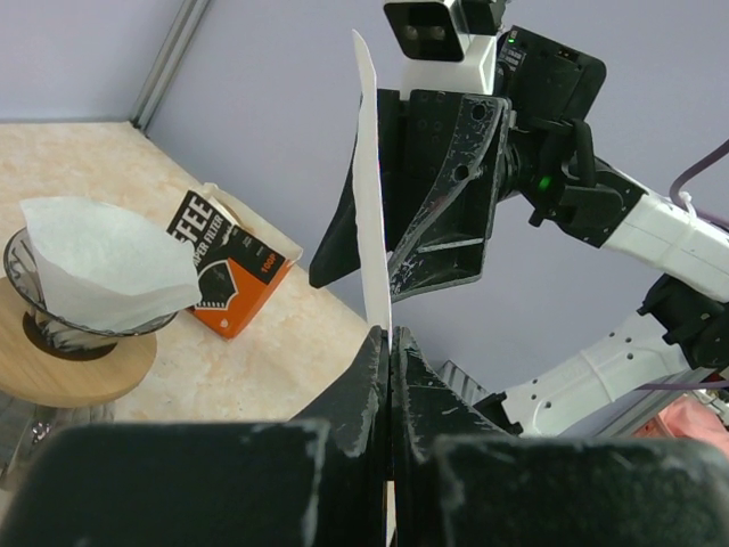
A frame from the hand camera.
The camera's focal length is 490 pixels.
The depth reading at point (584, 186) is 13.8 inches.
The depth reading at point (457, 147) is 10.1 inches.
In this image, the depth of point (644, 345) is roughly 19.6 inches.
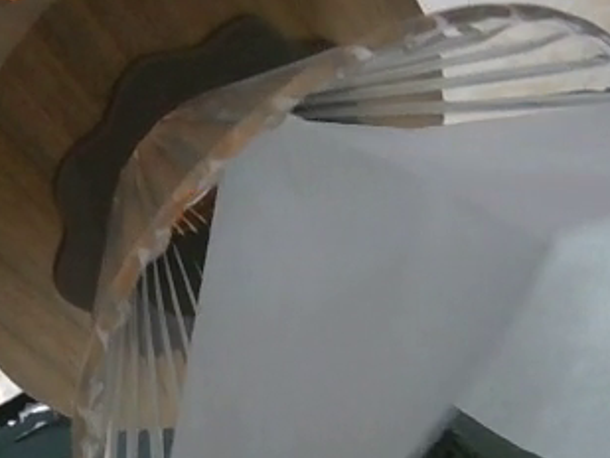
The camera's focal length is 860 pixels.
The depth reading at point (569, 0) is 15.5 inches.
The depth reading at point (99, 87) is 5.1 inches.
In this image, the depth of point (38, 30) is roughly 4.8 inches.
